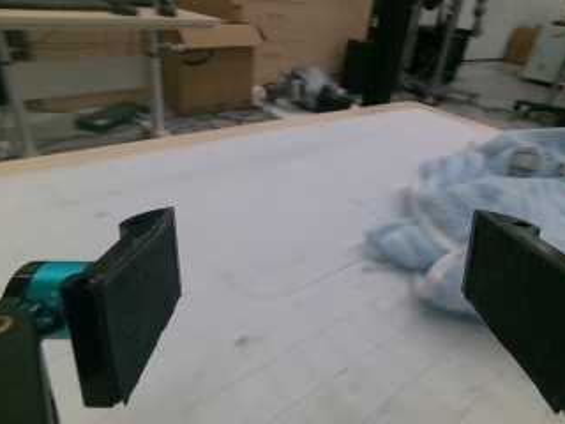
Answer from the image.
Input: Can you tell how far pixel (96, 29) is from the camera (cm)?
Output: 124.8
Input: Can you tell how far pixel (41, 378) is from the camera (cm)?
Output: 4.9
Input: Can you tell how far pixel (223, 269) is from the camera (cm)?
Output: 24.5
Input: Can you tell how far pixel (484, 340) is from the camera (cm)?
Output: 21.3
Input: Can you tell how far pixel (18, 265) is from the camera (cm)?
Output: 23.0
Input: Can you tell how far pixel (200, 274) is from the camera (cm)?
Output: 23.9
